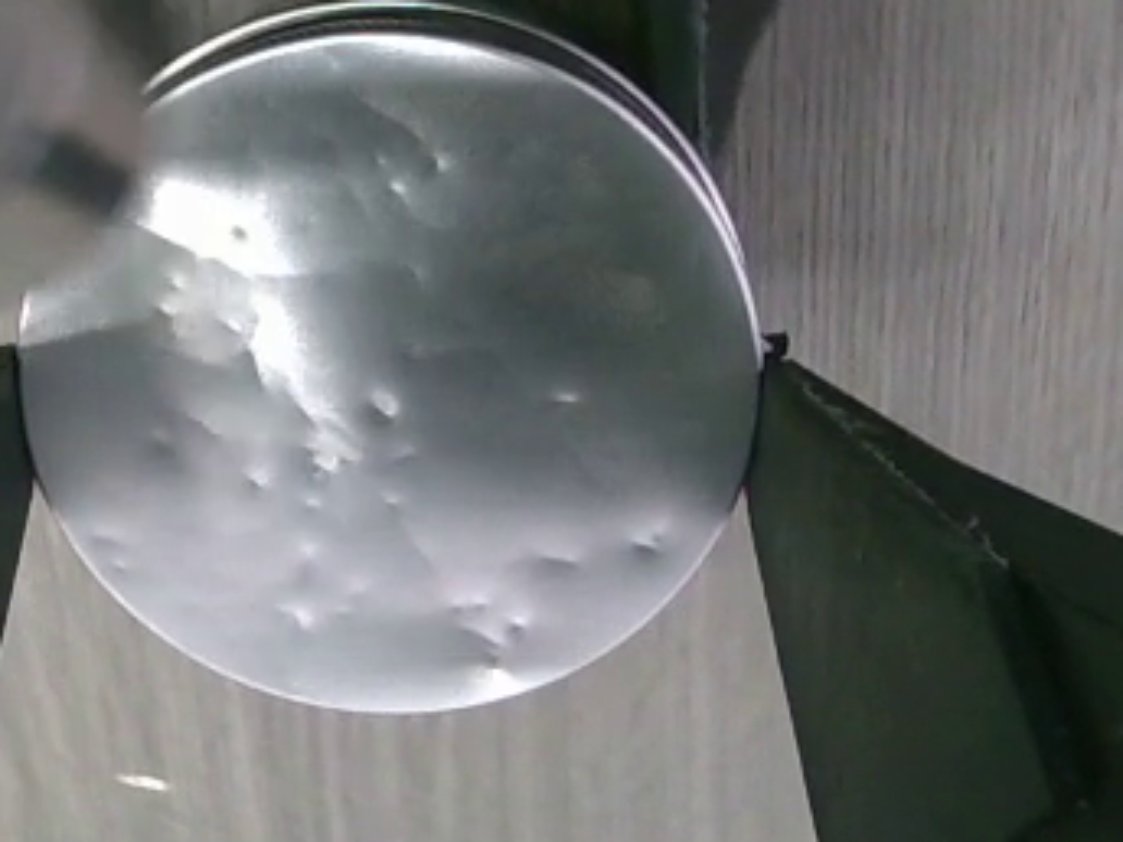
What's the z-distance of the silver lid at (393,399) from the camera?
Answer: I'd say 137 millimeters.
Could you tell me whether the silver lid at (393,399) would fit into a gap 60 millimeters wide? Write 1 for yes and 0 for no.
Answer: 0
